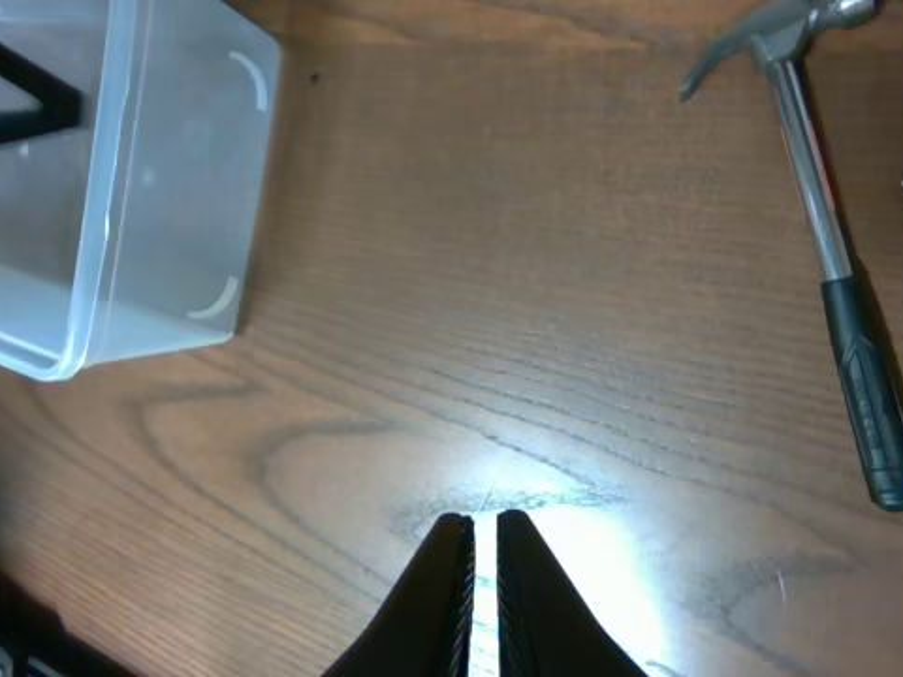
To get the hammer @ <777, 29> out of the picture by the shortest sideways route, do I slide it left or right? right
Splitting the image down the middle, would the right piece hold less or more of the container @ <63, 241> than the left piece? less
